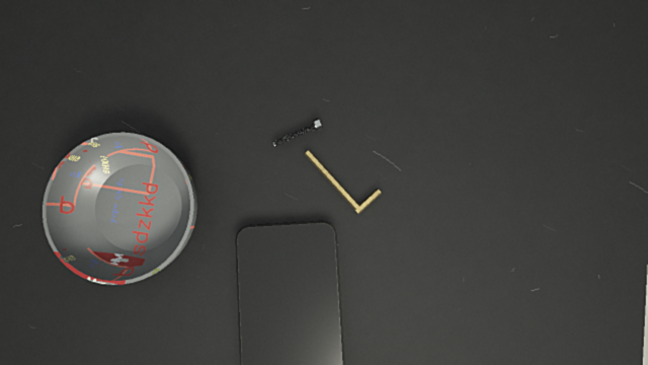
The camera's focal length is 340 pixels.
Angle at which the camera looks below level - 86 degrees
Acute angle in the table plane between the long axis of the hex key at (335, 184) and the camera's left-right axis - 48 degrees
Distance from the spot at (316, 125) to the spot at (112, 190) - 15.7 centimeters
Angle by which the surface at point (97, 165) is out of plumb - 47 degrees
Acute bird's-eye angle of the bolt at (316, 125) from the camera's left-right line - 24 degrees
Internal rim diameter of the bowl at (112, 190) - 9.6 centimeters
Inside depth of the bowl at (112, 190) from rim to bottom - 2.5 centimeters
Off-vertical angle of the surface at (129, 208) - 90 degrees
